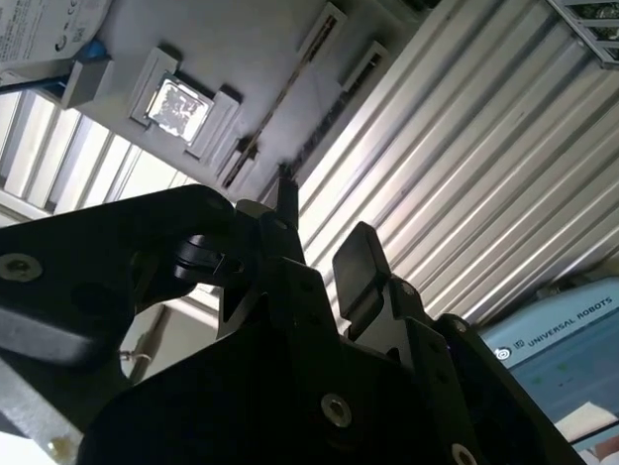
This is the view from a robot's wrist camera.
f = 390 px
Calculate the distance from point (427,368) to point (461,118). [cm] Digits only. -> 25.7
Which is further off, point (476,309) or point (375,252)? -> point (476,309)
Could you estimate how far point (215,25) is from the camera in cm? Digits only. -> 25.4
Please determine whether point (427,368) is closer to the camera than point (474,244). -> yes
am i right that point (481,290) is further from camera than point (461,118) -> yes
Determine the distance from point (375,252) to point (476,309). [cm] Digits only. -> 29.5
